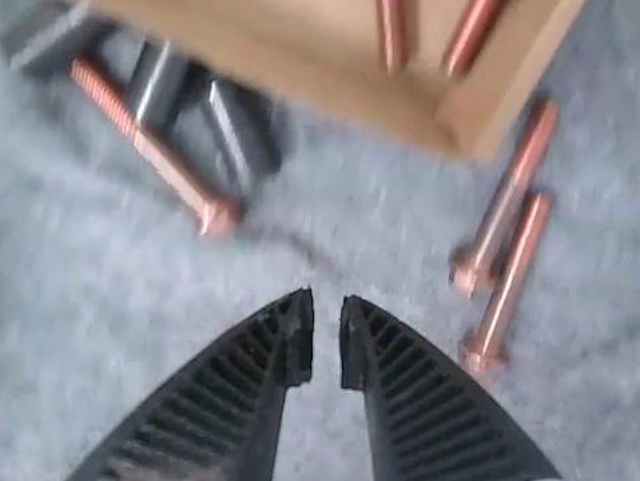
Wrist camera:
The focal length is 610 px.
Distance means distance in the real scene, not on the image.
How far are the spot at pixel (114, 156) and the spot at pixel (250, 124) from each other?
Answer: The direct distance between the spot at pixel (114, 156) and the spot at pixel (250, 124) works out to 5.4 cm.
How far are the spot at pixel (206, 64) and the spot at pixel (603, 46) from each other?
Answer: The direct distance between the spot at pixel (206, 64) and the spot at pixel (603, 46) works out to 13.8 cm.
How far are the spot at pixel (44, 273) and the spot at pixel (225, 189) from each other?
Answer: The direct distance between the spot at pixel (44, 273) and the spot at pixel (225, 189) works out to 8.1 cm.
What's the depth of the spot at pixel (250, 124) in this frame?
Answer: The range from the camera to the spot at pixel (250, 124) is 21.6 cm.
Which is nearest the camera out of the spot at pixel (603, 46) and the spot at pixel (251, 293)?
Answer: Weighing the spot at pixel (603, 46) against the spot at pixel (251, 293) for camera distance, the nearer is the spot at pixel (603, 46).
